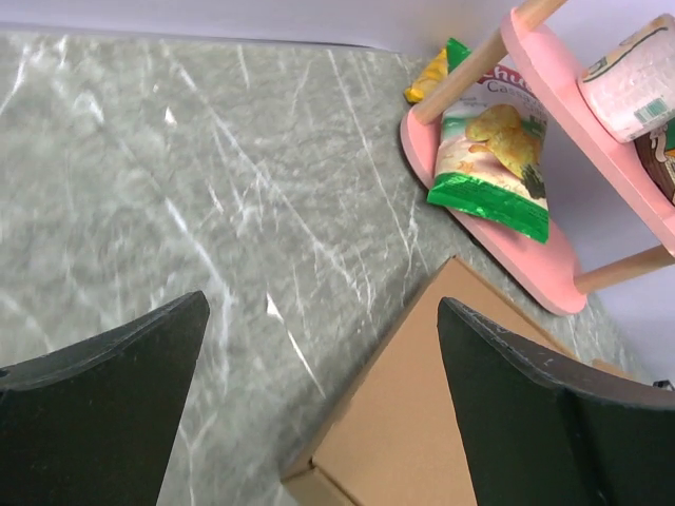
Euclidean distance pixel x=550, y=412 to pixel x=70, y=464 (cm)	9
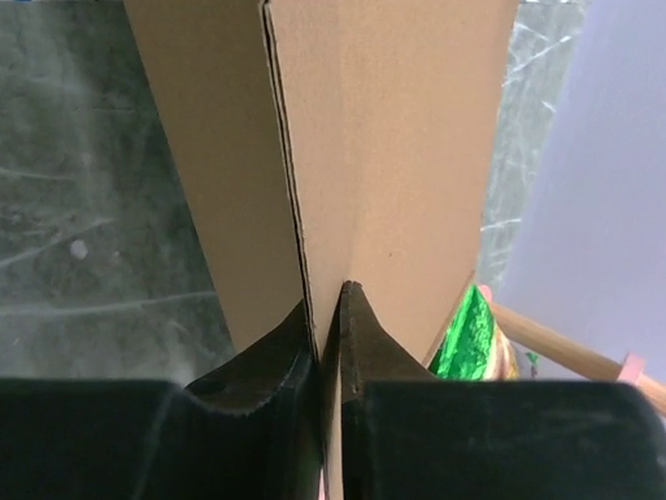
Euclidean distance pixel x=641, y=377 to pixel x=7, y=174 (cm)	56
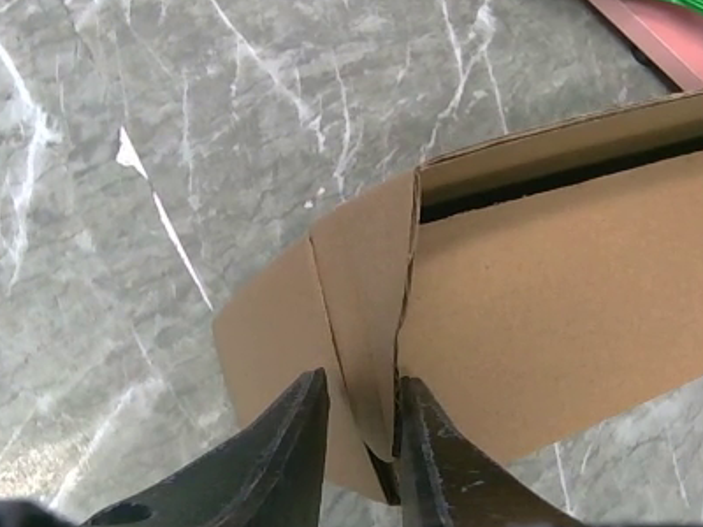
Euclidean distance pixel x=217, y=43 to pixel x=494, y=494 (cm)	34
